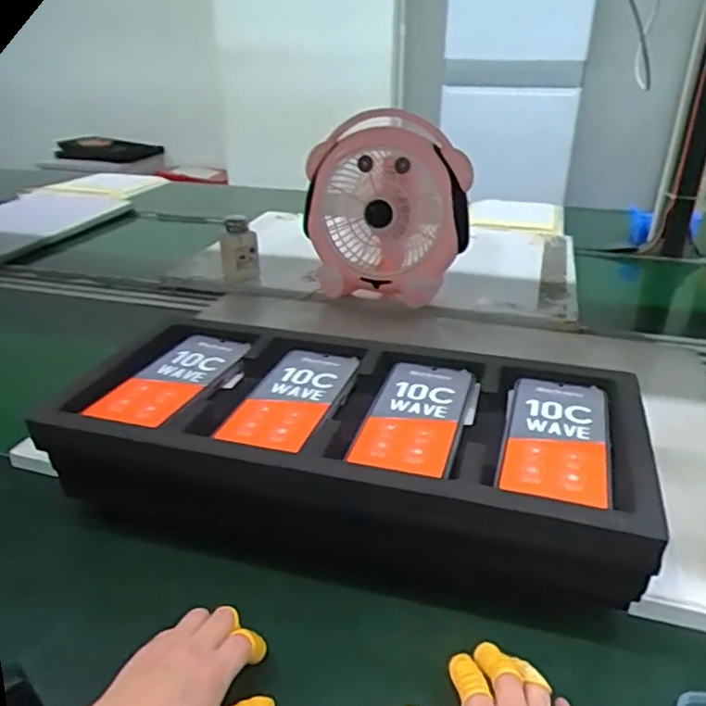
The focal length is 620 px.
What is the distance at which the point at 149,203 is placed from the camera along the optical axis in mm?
1566

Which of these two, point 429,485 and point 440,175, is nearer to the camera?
point 429,485

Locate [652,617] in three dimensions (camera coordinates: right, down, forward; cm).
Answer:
(22.2, 19.6, 46.0)

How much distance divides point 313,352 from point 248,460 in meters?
0.19

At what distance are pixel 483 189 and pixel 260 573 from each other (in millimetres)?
2142

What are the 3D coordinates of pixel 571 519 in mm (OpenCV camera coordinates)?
(142, 108, 403)

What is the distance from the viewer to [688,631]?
0.45 m

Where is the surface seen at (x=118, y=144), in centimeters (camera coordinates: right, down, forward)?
(-98.8, -87.5, 261.5)

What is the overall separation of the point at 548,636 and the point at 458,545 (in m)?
0.10

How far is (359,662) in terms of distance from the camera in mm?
436

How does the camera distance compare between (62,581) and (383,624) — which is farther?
(62,581)

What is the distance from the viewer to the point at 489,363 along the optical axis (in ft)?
1.91

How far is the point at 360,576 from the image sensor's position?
49.6cm

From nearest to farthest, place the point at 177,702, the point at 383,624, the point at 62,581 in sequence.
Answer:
the point at 177,702, the point at 383,624, the point at 62,581

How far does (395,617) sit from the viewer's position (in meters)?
0.47

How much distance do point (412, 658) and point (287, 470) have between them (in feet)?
0.51

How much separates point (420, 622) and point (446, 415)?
16.4 cm

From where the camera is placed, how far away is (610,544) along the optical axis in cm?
39.7

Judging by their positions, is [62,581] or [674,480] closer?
[62,581]

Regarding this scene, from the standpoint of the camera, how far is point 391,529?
17.74 inches

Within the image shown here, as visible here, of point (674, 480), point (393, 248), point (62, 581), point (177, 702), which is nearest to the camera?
point (177, 702)

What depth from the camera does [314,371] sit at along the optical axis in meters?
0.60

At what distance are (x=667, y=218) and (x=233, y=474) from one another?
1.09 metres
